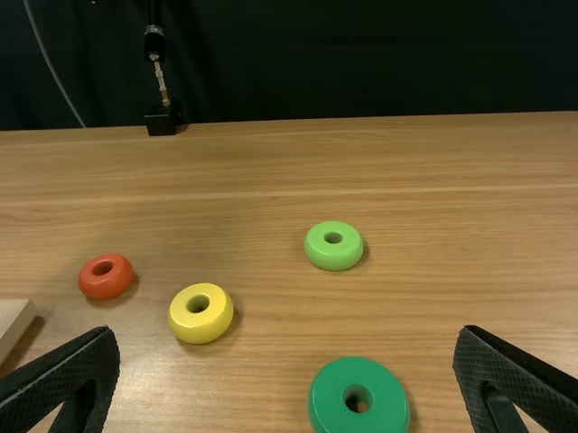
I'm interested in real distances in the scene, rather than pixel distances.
d(pixel (80, 201), pixel (480, 362)): 458 millimeters
estimated depth of pixel (480, 362): 81 millimeters
pixel (360, 268) depth from viewpoint: 311 millimeters
viewer distance to pixel (373, 272): 306 millimeters
measured depth of pixel (80, 201): 428 millimeters
pixel (88, 336) observed depth: 84 millimeters
pixel (382, 271)/pixel (42, 169) farther from lens: Pixel (42, 169)
